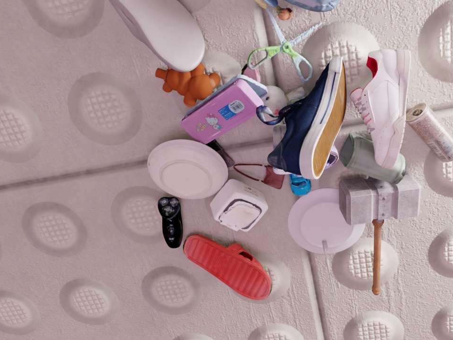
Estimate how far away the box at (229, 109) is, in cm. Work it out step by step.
Opposite edges: (192, 137), (263, 84)
Physical size across the view ≈ 17.7 cm
Size in pixels = √((263 − 192)² + (137 − 84)²) = 89 px
Focal length ≈ 430 px
Depth = focal length × physical size ÷ size in pixels = 430 × 17.7 ÷ 89 = 85.5 cm
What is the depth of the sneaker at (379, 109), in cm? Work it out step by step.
Opposite edges: (390, 49), (380, 166)
Physical size across the view ≈ 23.3 cm
Size in pixels = √((390 − 380)² + (166 − 49)²) = 117 px
Depth = focal length × physical size ÷ size in pixels = 430 × 23.3 ÷ 117 = 85.6 cm
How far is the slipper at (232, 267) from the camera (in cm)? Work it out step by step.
Opposite edges: (189, 235), (270, 292)
Physical size across the view ≈ 24.9 cm
Size in pixels = √((270 − 189)² + (292 − 235)²) = 99 px
Depth = focal length × physical size ÷ size in pixels = 430 × 24.9 ÷ 99 = 108.2 cm
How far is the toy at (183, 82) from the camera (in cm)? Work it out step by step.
Opposite edges: (155, 76), (220, 77)
Physical size across the view ≈ 13.4 cm
Size in pixels = √((220 − 155)² + (77 − 76)²) = 65 px
Depth = focal length × physical size ÷ size in pixels = 430 × 13.4 ÷ 65 = 88.6 cm
